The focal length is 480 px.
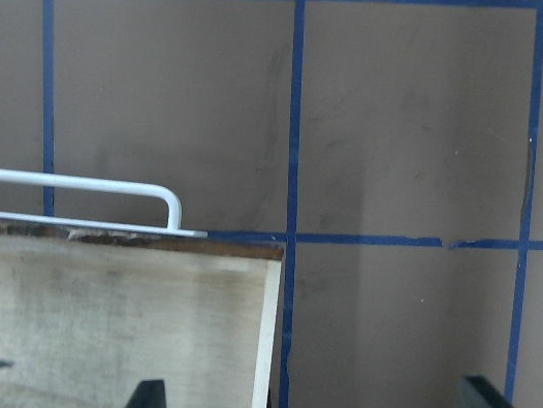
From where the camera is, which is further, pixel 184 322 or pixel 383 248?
pixel 383 248

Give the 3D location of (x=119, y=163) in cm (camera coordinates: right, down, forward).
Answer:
(-15.2, -4.0, 47.8)

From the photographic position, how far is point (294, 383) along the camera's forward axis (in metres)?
0.50

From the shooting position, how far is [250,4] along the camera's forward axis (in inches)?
18.23

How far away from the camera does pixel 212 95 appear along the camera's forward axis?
18.54 inches

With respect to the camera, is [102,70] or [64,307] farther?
[102,70]

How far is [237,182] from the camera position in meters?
0.48

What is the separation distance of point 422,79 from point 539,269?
0.23 metres

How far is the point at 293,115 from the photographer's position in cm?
47.2

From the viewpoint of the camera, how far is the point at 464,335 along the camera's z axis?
0.49 metres

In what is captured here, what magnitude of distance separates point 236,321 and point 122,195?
0.20m

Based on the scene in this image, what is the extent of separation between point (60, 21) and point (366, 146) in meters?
0.32

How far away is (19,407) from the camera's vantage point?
1.190 feet

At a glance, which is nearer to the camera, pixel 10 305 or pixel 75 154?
pixel 10 305

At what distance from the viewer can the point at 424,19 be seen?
464 mm

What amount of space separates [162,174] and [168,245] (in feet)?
0.60

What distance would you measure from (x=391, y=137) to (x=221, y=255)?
246mm

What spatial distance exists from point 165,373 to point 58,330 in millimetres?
88

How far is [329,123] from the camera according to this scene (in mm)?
473

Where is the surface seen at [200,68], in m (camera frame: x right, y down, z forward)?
(-0.069, -0.132, 0.468)

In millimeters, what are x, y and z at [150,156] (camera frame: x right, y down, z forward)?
(-121, -47, 477)
